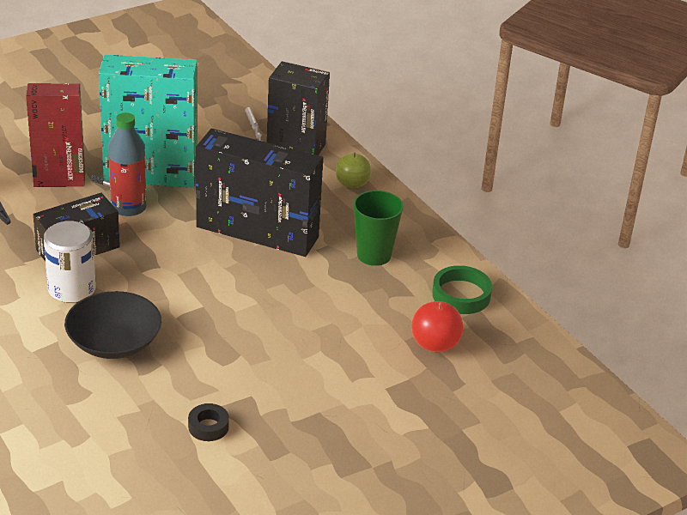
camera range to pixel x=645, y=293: 3.54 metres
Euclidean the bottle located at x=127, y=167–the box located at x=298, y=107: 0.34 metres
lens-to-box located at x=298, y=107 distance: 2.65 metres
